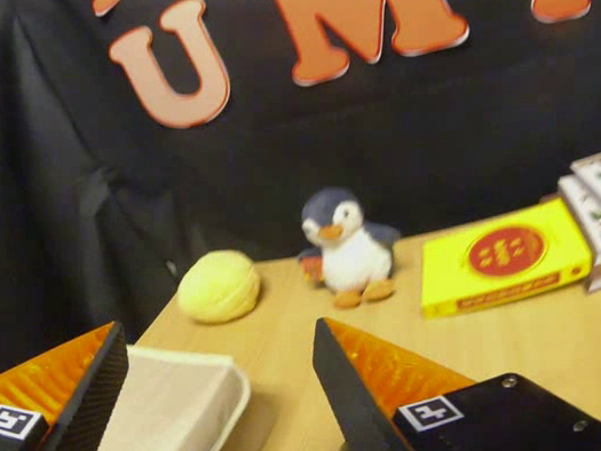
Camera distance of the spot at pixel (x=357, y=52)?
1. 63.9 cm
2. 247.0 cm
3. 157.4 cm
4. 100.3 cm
1
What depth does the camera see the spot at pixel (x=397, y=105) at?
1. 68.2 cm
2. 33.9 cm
1
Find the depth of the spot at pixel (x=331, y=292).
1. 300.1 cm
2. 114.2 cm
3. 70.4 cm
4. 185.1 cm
3
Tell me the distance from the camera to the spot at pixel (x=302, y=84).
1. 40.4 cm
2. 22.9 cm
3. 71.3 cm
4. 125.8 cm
3
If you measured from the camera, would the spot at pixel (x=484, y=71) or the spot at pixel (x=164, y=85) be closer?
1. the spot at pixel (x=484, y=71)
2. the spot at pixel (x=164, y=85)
1
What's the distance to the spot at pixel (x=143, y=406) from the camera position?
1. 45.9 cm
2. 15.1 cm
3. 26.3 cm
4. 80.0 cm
1
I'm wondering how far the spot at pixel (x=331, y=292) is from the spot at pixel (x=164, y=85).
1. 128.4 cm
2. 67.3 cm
2
